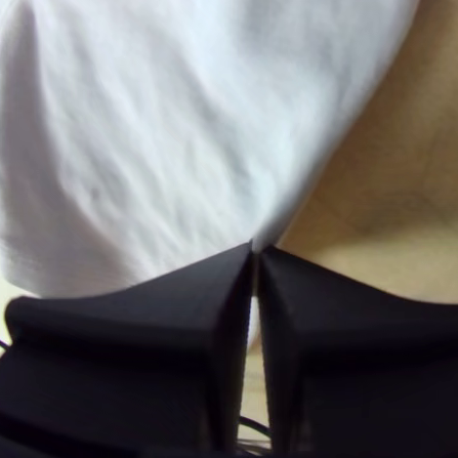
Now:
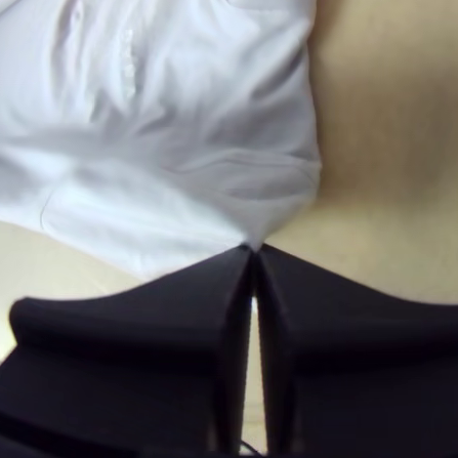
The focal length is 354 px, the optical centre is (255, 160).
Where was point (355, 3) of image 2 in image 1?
out of view
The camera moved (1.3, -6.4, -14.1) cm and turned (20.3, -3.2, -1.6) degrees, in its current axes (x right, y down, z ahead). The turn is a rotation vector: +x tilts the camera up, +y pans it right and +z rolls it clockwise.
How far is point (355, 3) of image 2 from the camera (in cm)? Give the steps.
Same point in image 1: out of view, so can't triangulate
Estimated depth ~ 20.5 cm
